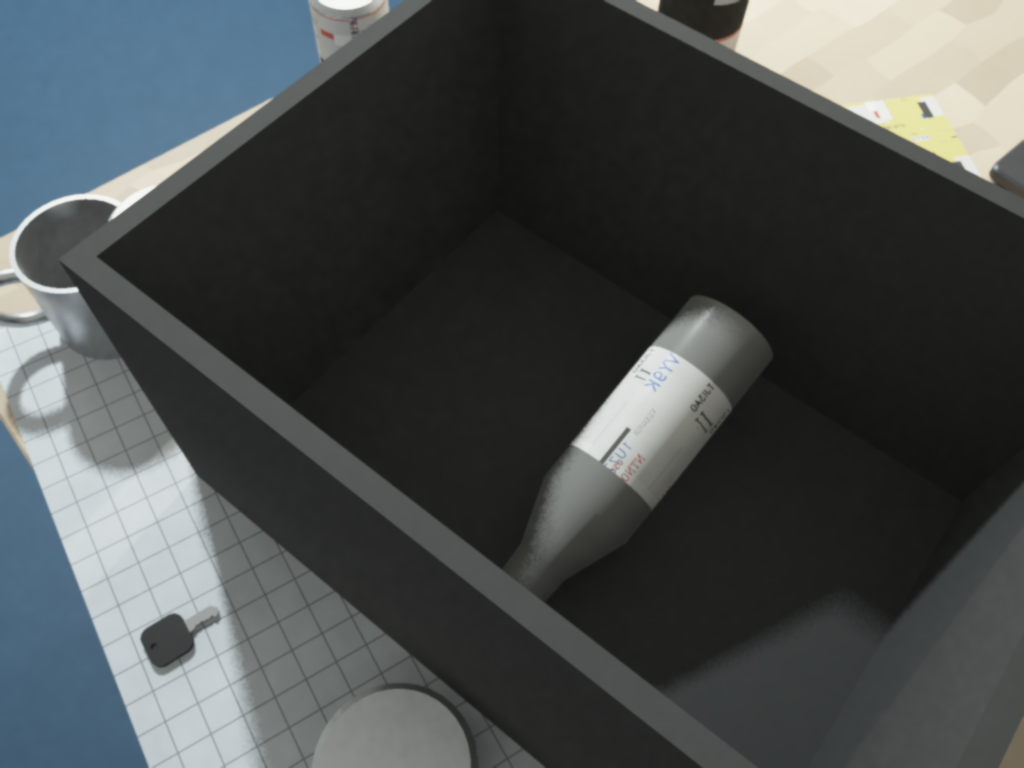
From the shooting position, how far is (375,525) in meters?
0.36

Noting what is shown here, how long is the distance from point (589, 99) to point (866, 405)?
0.839 ft

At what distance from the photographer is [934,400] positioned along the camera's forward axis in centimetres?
53.6

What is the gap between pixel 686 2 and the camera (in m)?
0.70

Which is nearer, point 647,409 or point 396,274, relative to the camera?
point 647,409

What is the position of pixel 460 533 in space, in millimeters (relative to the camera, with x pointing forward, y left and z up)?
(564, 32, -92)

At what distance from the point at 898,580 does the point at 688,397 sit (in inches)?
7.11

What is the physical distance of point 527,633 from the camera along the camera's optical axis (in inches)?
12.66

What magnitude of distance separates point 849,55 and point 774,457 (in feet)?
1.34

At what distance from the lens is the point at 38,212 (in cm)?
58.8

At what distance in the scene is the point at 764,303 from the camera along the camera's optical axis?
0.57 m

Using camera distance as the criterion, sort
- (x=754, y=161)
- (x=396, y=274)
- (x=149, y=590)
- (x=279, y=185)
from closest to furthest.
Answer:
(x=279, y=185) → (x=754, y=161) → (x=149, y=590) → (x=396, y=274)

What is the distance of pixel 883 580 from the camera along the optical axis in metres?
0.56

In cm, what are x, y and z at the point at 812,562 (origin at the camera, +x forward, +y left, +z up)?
(56.1, -18.3, -10.9)

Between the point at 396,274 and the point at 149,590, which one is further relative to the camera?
the point at 396,274

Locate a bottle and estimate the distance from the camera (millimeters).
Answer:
(638, 443), 507 millimeters

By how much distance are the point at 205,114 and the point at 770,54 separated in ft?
3.85

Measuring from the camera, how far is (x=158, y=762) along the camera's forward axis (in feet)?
1.63
